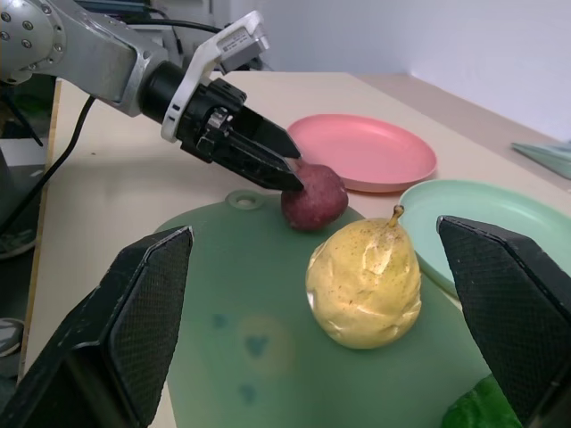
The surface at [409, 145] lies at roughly 48.8 centimetres from the camera.
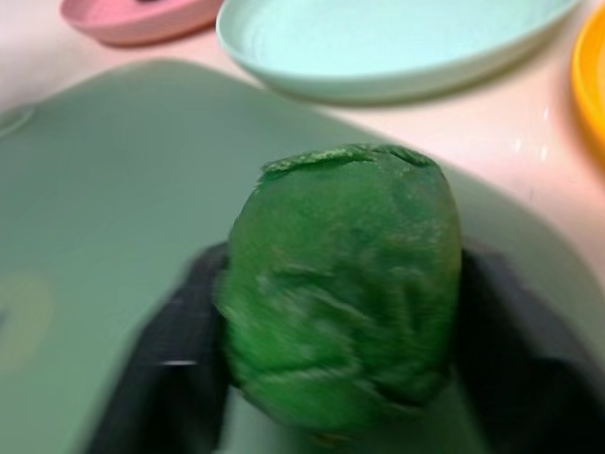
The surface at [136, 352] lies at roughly 6.0 centimetres from the camera.
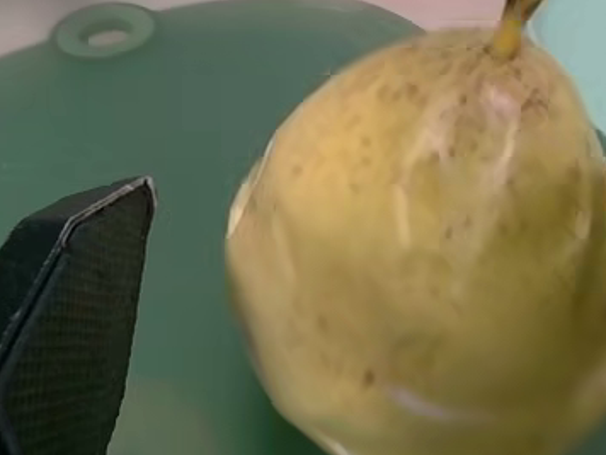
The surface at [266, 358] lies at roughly 10.9 centimetres from the camera.
